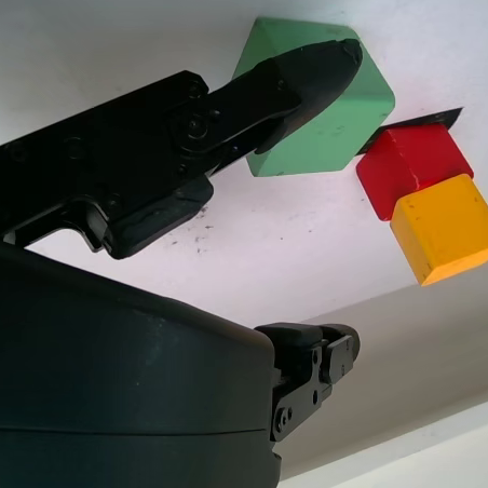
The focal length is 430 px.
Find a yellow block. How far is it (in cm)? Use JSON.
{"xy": [446, 229], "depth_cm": 23.9}
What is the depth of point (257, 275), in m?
0.437
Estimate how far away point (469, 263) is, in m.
0.251
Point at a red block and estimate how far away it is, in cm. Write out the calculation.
Location: (408, 159)
Edge pixels: (364, 187), (453, 140)
Size in pixels = sqrt((453 - 364)^2 + (187 - 140)^2) = 101 px
Real size ≈ 6.3 cm
Depth = focal length * real size / size in pixels = 430 * 6.3 / 101 = 26.8 cm
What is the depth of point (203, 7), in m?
0.156
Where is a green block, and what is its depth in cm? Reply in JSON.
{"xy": [326, 143], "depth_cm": 18.1}
